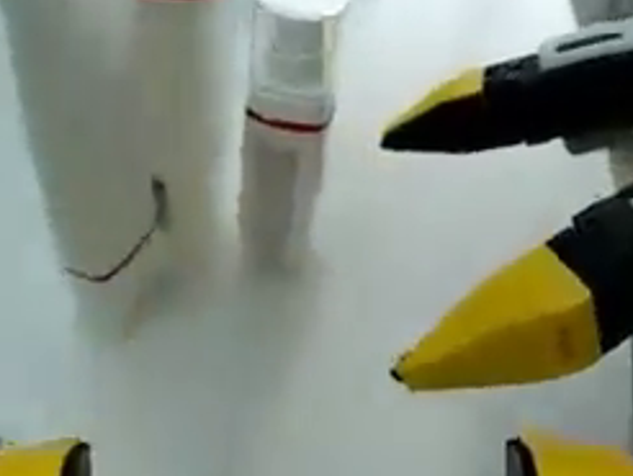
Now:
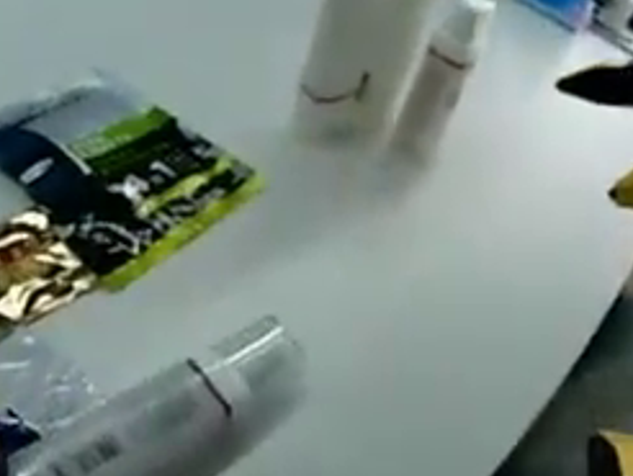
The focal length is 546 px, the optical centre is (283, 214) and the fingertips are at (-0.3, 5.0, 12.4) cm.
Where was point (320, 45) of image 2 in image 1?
[53, 202]
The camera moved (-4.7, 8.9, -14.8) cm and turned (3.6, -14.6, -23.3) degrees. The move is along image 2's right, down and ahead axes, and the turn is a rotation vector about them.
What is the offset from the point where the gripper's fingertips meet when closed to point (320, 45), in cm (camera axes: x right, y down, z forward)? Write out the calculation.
In image 1: (53, 202)
Lens distortion: large, but it mostly cancels out here
With the camera's turn undone = (53, 202) rotated by (-3.6, 14.6, 23.3) degrees = (216, 178)
Parallax in y = 178 - 45 = 133 px
Pixels from centre = 178 - 214 = -36 px
Depth = (focal length * move down - pixels from centre * move ahead) / parallax = (546 * 8.9 - (-36) * (-14.8)) / 133 = (4859.4 - 532.8) / 133 = 4326.6 / 133 = 32.5 cm
Right of the camera ~ 2.3 cm
Down from the camera ~ -10.5 cm
From the fingertips = (right, down, depth) - fingertips = (2.3, -10.5, 32.5) - (-0.3, 5.0, 12.4) = (2.6, -15.5, 20.1) cm
If I closed now, would that point be between the fingertips? no
